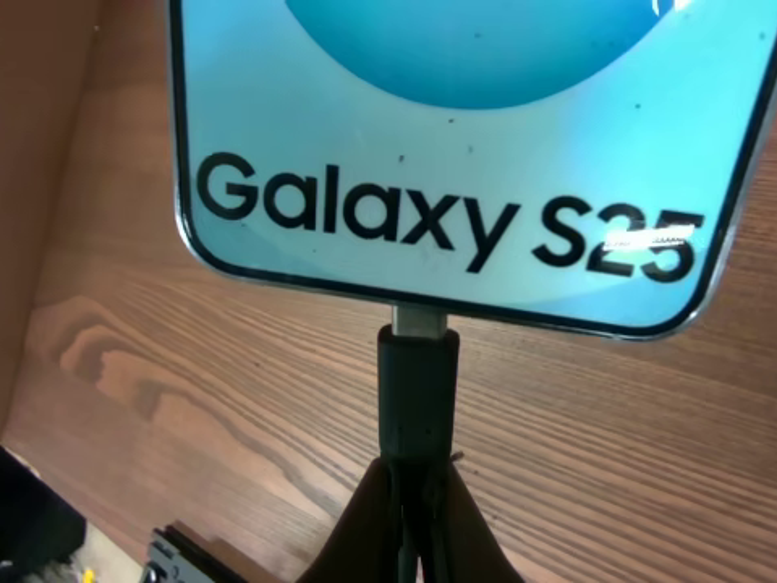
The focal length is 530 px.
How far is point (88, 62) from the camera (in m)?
0.736
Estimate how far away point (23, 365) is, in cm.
72.3
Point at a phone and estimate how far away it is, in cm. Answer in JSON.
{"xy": [475, 159], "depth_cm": 6.4}
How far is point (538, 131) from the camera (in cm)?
6.1
